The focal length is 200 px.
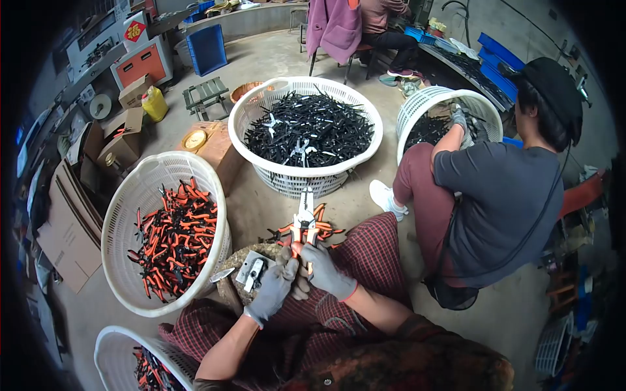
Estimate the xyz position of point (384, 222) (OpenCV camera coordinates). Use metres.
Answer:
(0.169, 0.049, 0.498)

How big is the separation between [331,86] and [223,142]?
627 mm

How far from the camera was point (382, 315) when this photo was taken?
33.6 centimetres

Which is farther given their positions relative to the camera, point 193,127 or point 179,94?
point 179,94

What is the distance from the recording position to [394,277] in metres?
0.464

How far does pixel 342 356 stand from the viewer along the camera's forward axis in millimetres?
264

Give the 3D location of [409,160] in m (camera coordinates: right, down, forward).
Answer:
(0.302, -0.145, 0.614)

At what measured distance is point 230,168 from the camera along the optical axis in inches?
35.16

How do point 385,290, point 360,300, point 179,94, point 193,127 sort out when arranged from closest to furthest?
1. point 360,300
2. point 385,290
3. point 193,127
4. point 179,94

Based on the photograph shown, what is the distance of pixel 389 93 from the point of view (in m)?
1.505

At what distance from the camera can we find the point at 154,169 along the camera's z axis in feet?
2.195

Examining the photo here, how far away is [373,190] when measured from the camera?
1.006 meters

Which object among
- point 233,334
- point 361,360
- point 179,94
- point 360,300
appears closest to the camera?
point 361,360

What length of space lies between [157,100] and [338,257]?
1.780 metres

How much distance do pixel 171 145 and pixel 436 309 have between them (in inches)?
72.80

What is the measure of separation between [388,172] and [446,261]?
0.666m

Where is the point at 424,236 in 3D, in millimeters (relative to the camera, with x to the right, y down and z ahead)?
(351, 111, 597)

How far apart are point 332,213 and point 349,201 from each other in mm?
116

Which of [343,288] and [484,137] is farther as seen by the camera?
[484,137]

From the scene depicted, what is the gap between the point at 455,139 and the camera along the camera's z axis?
0.516 metres

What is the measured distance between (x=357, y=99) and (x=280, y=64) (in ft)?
4.217

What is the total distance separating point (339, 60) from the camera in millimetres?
1176
